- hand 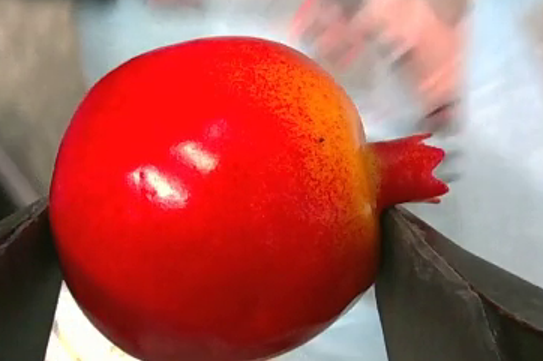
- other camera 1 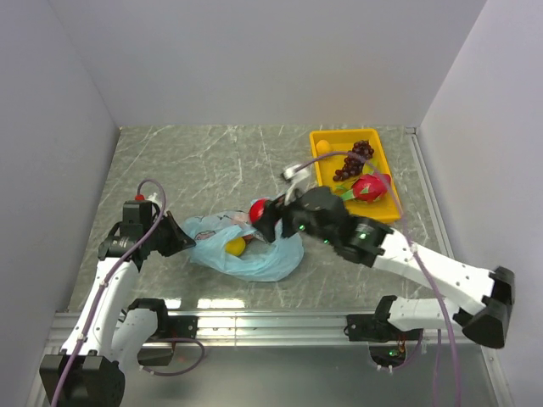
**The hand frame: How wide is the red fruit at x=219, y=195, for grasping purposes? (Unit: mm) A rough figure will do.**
72

